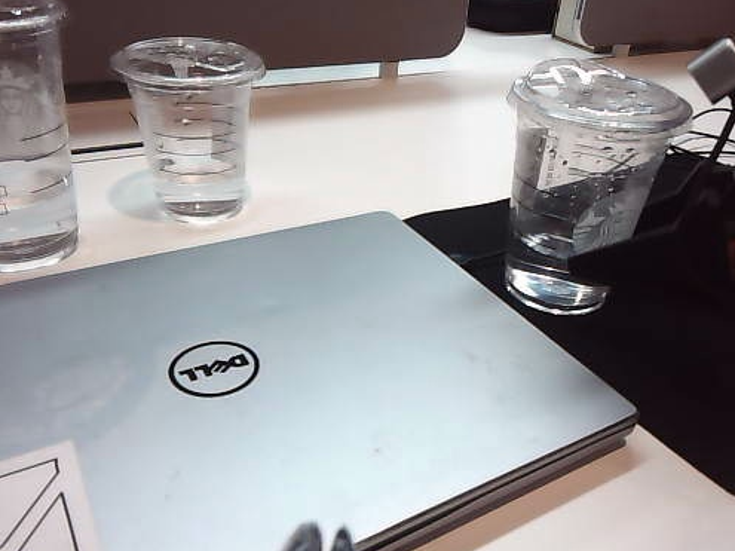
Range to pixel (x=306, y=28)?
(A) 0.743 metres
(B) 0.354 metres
(A) 0.743 metres
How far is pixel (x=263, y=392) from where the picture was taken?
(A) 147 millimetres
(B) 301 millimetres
(B) 301 millimetres
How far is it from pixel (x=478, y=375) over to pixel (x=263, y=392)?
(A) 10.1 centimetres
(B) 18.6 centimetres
(A) 10.1 centimetres
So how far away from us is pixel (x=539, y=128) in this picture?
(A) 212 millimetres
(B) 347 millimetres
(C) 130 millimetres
(B) 347 millimetres
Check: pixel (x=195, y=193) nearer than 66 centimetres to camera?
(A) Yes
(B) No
(A) Yes
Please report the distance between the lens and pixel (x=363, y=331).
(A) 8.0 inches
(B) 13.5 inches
(B) 13.5 inches
